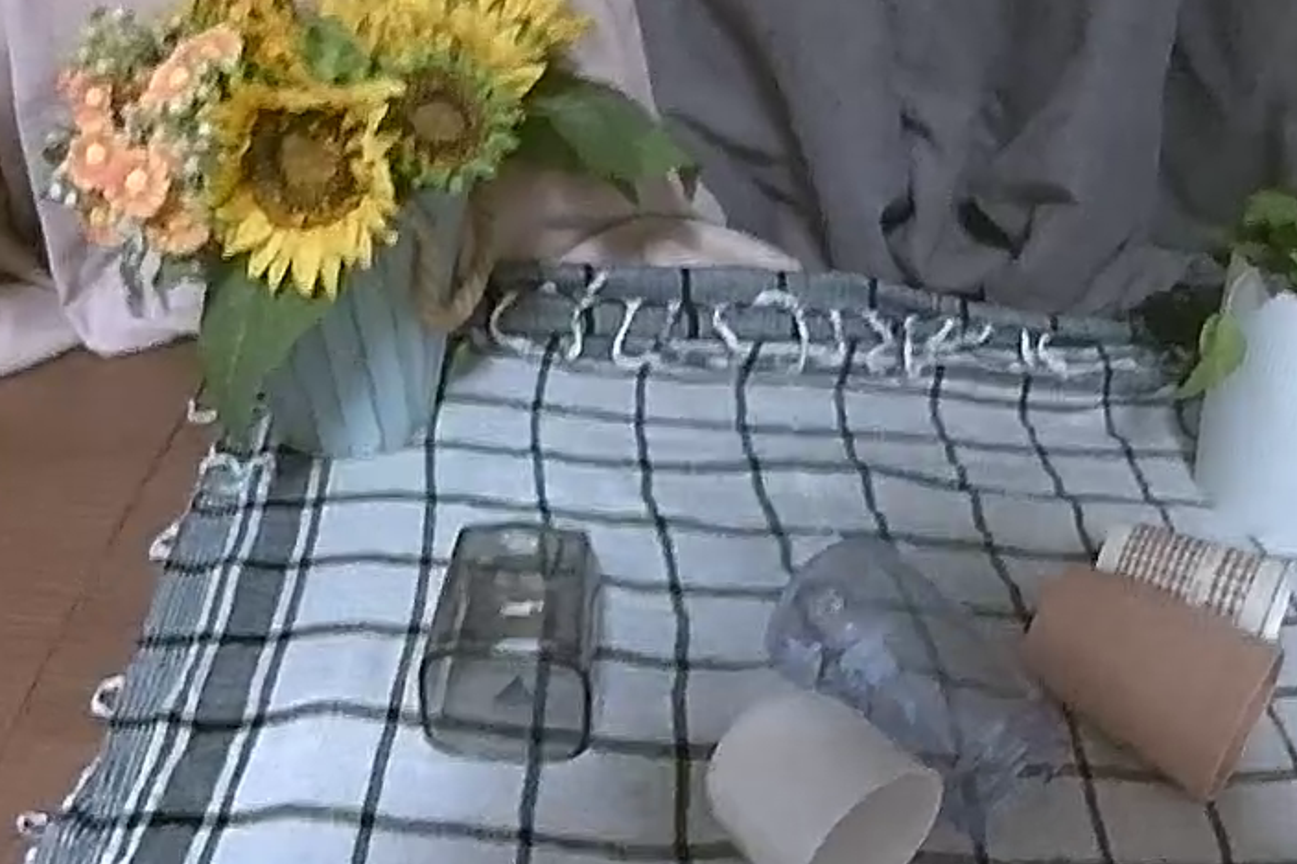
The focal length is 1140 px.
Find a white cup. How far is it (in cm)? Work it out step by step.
Location: (813, 796)
Endpoints: (752, 861), (879, 735)
Span in the image = sqrt((879 - 752)^2 + (861 - 735)^2) = 179 px
Actual span: about 6.1 cm
Distance = focal length * actual span / span in the image = 1140 * 6.1 / 179 = 38.8 cm
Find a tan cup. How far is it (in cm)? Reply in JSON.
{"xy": [1170, 678], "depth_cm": 41.5}
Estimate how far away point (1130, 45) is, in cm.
52.3
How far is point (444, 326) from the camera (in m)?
0.594
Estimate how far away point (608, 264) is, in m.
0.707
